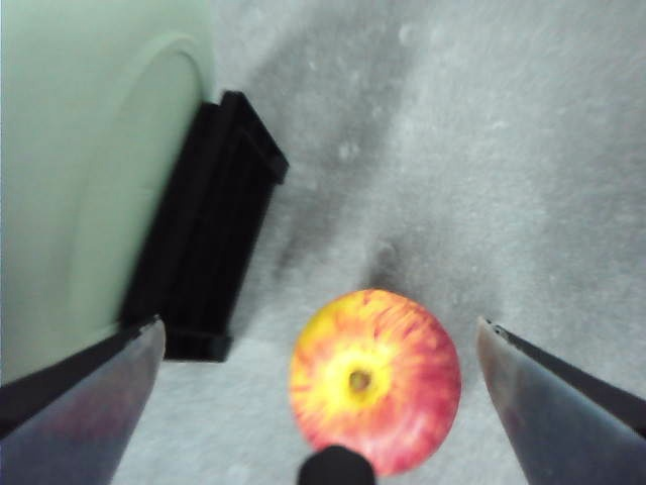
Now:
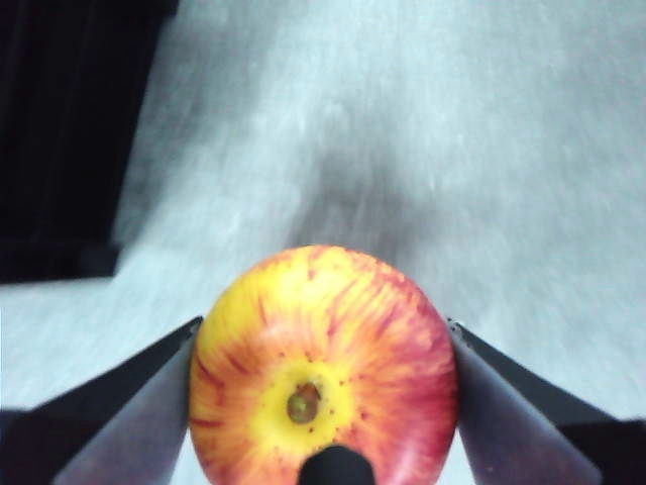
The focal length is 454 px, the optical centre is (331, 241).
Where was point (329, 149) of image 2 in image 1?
[382, 274]
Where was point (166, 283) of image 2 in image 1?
[261, 367]
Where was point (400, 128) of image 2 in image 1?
[433, 261]
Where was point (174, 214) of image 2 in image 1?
[271, 317]
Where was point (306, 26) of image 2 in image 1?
[368, 192]
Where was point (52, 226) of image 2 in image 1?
[203, 322]
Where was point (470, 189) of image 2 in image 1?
[486, 306]
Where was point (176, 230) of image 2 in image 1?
[271, 328]
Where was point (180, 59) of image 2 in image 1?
[282, 211]
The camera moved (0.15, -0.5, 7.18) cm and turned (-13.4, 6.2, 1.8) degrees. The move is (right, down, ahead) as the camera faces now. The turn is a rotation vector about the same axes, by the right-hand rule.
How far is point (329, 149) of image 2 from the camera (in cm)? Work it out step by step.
In image 1: (382, 274)
Lens distortion: small
Corrected for the turn = (382, 274) rotated by (13.4, -6.2, -1.8) degrees = (332, 166)
Parallax in y = 166 - 149 = 17 px
Pixels from centre = 166 - 241 = -75 px
Depth = (focal length * move down - pixels from centre * move ahead) / parallax = (454 * (-0.5) - (-75) * 7.18) / 17 = (-227 - (-538.5)) / 17 = 311.5 / 17 = 18.3 cm
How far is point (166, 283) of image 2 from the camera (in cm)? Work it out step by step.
In image 1: (261, 367)
Lens distortion: small
Corrected for the turn = (261, 367) rotated by (13.4, -6.2, -1.8) degrees = (215, 262)
Parallax in x = 215 - 166 = 49 px
Pixels from centre = 215 - 331 = -116 px
Depth = (focal length * move right - pixels from centre * move ahead) / parallax = (454 * 0.15 - (-116) * 7.18) / 49 = (68.1 - (-832.88)) / 49 = 900.98 / 49 = 18.4 cm
